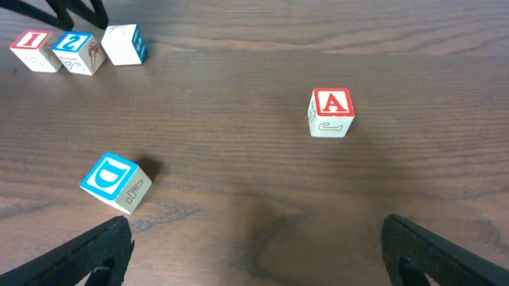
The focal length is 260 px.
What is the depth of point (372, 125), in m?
0.231
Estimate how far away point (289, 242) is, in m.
0.180
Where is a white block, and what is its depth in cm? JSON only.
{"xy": [122, 42], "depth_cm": 25.3}
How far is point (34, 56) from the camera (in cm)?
25.8
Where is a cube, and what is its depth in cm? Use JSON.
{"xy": [30, 47], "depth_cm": 25.1}
